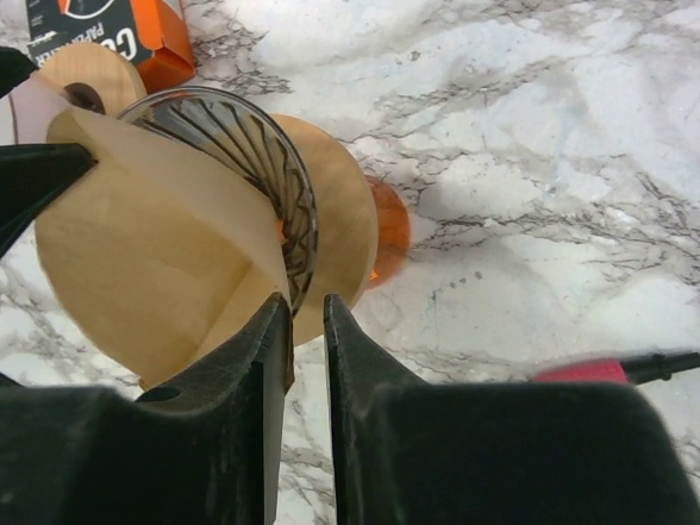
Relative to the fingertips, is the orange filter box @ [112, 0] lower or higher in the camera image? Higher.
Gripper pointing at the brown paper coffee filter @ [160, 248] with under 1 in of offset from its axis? No.
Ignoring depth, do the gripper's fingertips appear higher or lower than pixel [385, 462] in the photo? Higher.
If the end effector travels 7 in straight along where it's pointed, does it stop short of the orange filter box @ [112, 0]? Yes.
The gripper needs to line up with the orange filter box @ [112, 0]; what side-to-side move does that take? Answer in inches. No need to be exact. left 7
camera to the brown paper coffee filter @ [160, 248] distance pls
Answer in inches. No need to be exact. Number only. 7
